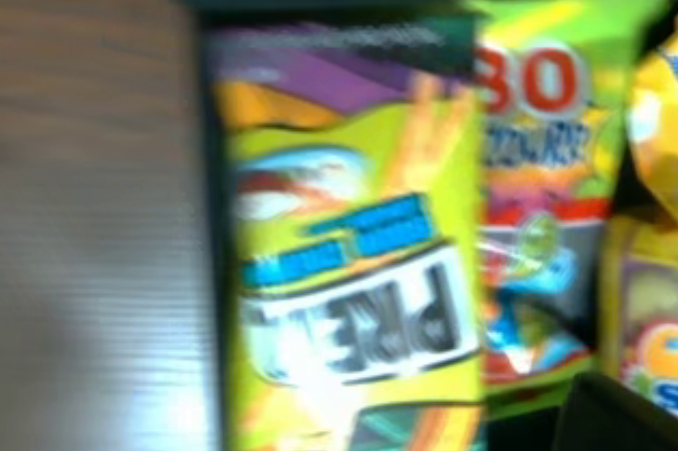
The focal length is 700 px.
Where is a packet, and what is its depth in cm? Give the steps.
Location: (346, 98)
Endpoints: (238, 264), (473, 257)
Size in the image = √((473 − 238)² + (264 − 257)²) = 235 px
Real size ≈ 6.6 cm
Depth = focal length × real size ÷ size in the image = 700 × 6.6 ÷ 235 = 19.7 cm
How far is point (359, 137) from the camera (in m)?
0.188
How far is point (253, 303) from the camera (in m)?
0.197
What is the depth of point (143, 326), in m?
0.269
